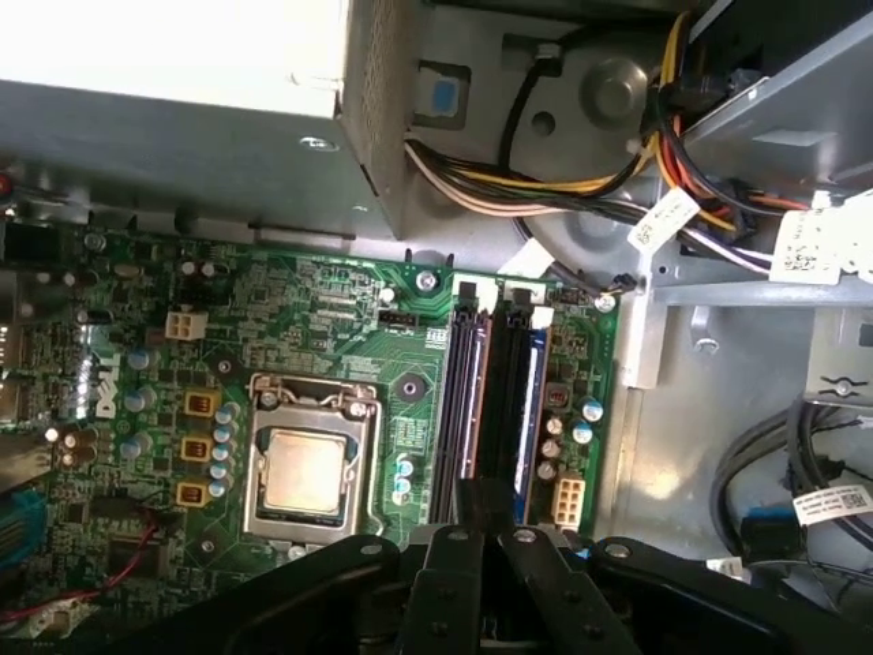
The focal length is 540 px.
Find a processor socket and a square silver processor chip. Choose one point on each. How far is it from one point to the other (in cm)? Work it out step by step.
Processor socket: pixel (317, 426), depth ≈ 21.4 cm
Square silver processor chip: pixel (302, 478), depth ≈ 21.4 cm
Gap across the image ≈ 2.2 cm
Depth gap = 21.4 - 21.4 = 0.0 cm
Distance = √(gap across the image² + depth gap²) = √(2.2² + 0.0²) = 2.2 cm
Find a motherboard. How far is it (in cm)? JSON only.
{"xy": [235, 405], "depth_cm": 21.5}
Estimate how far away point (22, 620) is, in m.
0.216
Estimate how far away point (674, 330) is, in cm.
23.4
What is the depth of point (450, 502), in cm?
21.4
